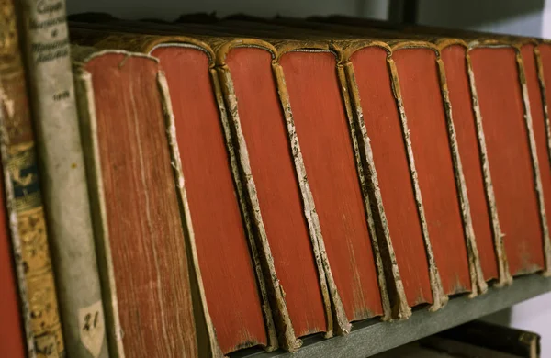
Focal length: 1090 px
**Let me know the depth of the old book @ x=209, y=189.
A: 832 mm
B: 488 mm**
A

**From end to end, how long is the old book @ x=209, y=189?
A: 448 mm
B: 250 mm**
B

